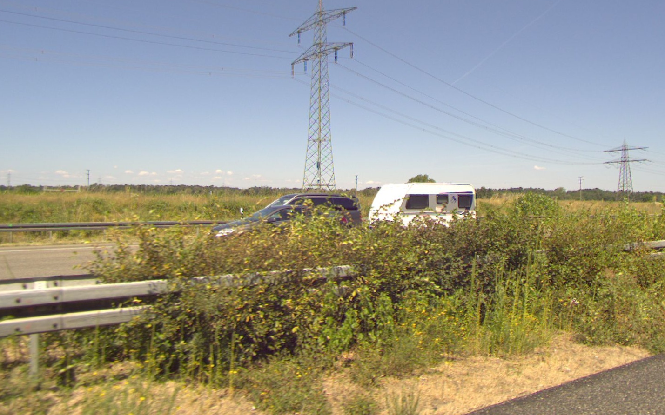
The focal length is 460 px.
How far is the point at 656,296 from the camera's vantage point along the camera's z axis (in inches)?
234

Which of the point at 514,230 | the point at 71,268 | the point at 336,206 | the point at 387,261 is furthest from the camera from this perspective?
the point at 514,230

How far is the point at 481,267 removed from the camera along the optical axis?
5353 mm

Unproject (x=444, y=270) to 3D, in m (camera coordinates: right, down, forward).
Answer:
(1.26, 0.68, 5.18)

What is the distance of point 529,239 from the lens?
5.53 m

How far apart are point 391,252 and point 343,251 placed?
1.92 feet

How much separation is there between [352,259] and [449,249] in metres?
1.30

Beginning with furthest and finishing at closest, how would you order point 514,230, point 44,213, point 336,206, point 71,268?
point 44,213
point 514,230
point 336,206
point 71,268

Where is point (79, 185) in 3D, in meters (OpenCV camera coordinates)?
(-13.74, -1.18, 24.96)

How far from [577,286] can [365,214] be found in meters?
2.86

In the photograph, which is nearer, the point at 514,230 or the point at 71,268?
the point at 71,268

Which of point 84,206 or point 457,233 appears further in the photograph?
point 84,206

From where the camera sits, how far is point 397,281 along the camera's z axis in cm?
457

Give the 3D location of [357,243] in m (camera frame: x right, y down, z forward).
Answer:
(0.28, 0.37, 5.05)

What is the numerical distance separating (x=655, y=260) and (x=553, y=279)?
2771 millimetres

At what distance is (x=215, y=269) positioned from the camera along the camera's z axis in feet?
12.9

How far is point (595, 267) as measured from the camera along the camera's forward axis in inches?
258

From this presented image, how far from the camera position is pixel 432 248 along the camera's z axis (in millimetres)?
5157

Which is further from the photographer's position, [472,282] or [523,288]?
[472,282]

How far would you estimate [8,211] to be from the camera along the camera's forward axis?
69.2 ft

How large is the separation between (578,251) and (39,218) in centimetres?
2208

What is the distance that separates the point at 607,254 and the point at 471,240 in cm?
236

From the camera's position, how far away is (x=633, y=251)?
7068 mm
